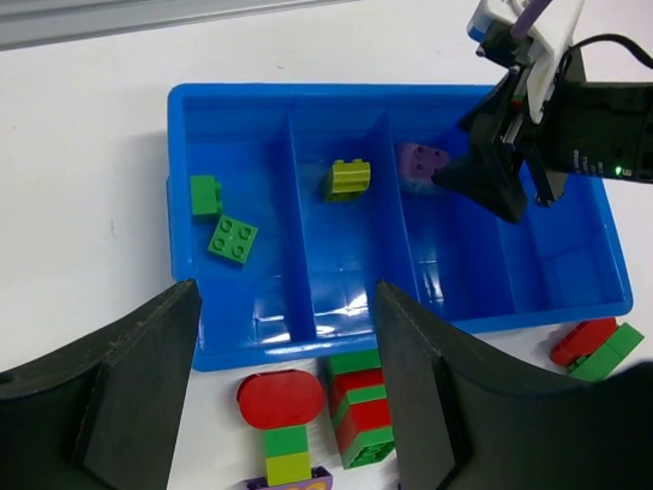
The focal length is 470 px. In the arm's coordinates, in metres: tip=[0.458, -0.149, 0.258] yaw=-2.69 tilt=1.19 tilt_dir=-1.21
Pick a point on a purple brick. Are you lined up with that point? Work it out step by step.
Purple brick: pixel (419, 160)
Going straight down, the gripper lands at: (235, 347)
Gap right in the picture ≈ 0.149 m
Gap up in the picture ≈ 0.153 m
Picture right, in the arm's axes = (cos(yaw), sin(yaw)) = (cos(-2.69), sin(-2.69)) = (-0.900, -0.436)
Picture up, in the arm's axes = (-sin(yaw), cos(yaw)) = (0.436, -0.900)
Move = gap right · picture right + gap up · picture up = 0.149 · (-0.900, -0.436) + 0.153 · (0.436, -0.900) = (-0.067, -0.203) m
Target = tip + move = (0.458, -0.149) + (-0.067, -0.203) = (0.391, -0.352) m
Distance to move = √((-0.067)² + (-0.203)²) = 0.214 m
Lined up (within 0.02 m)? 0.214 ≥ 0.02, so no
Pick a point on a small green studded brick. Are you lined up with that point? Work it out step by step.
Small green studded brick: pixel (233, 238)
Going straight down, the gripper lands at: (235, 347)
Gap right in the picture ≈ -0.005 m
Gap up in the picture ≈ 0.083 m
Picture right, in the arm's axes = (cos(yaw), sin(yaw)) = (cos(-2.69), sin(-2.69)) = (-0.900, -0.436)
Picture up, in the arm's axes = (-sin(yaw), cos(yaw)) = (0.436, -0.900)
Move = gap right · picture right + gap up · picture up = -0.005 · (-0.900, -0.436) + 0.083 · (0.436, -0.900) = (0.041, -0.073) m
Target = tip + move = (0.458, -0.149) + (0.041, -0.073) = (0.499, -0.222) m
Distance to move = √(0.041² + (-0.073)²) = 0.084 m
Lined up (within 0.02 m)? 0.084 ≥ 0.02, so no
